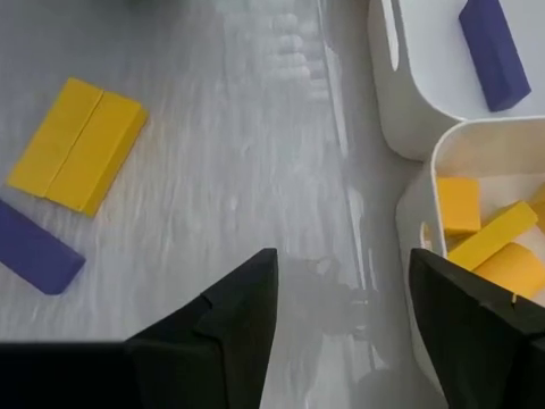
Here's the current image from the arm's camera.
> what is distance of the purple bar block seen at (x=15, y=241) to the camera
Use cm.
about 22.6 cm
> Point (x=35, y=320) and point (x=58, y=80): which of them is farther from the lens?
point (x=58, y=80)
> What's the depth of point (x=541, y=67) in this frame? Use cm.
about 24.1 cm
